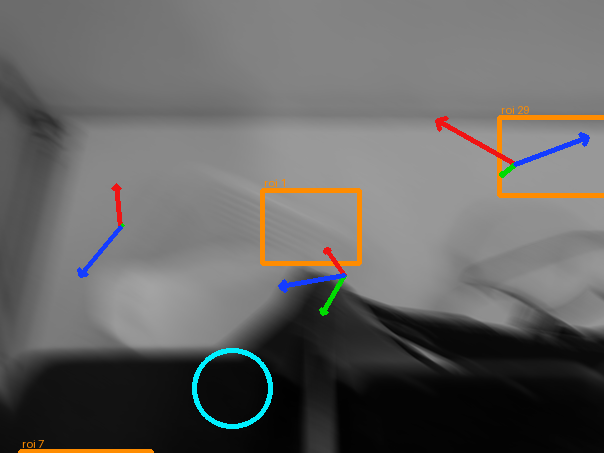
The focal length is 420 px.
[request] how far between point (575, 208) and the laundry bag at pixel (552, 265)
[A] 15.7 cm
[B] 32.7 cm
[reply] A
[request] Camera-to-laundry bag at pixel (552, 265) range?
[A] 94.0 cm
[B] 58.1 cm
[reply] B
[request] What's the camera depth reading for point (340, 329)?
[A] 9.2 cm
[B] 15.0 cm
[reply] A
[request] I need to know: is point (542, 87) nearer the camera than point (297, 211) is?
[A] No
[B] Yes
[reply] A
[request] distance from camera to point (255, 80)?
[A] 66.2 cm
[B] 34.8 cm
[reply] A
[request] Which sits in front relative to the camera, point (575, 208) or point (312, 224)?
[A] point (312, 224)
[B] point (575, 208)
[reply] A
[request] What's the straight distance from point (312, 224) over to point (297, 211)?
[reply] 2.5 cm
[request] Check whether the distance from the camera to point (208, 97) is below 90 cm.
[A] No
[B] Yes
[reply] B
